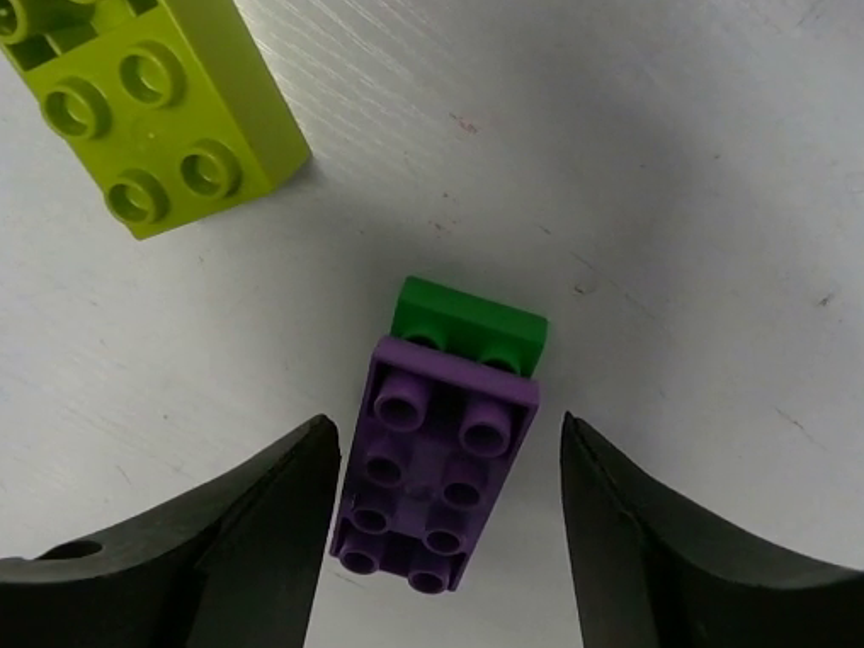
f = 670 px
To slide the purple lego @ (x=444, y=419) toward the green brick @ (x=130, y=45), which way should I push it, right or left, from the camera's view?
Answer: left
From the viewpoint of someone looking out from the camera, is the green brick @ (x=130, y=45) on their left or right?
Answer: left
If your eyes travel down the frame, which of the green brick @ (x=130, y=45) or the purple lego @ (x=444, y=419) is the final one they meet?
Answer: the purple lego
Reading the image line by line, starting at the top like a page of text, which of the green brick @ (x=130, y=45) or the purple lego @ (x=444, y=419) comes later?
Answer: the purple lego
